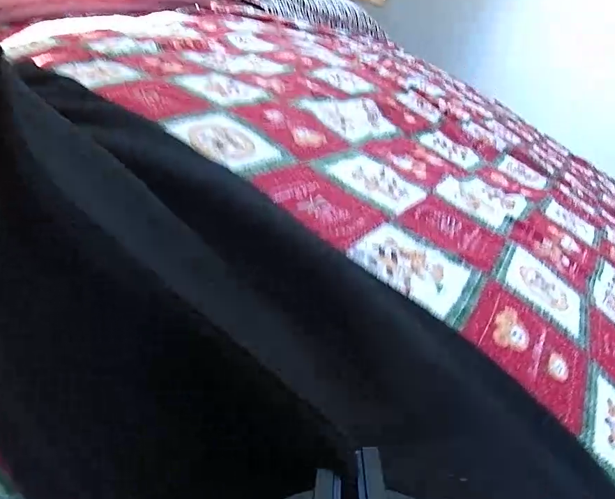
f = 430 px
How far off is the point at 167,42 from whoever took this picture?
54.8 cm.
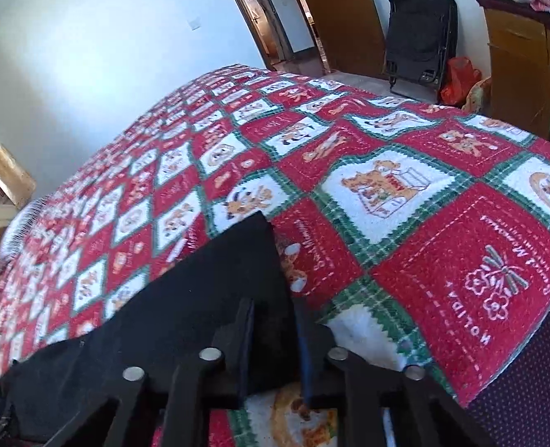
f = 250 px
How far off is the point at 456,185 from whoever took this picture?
12.4 cm.
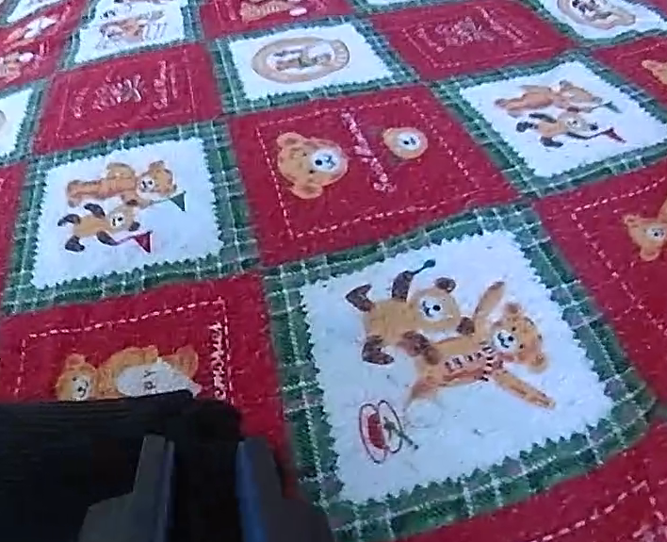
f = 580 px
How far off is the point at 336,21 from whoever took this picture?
32.8 cm.
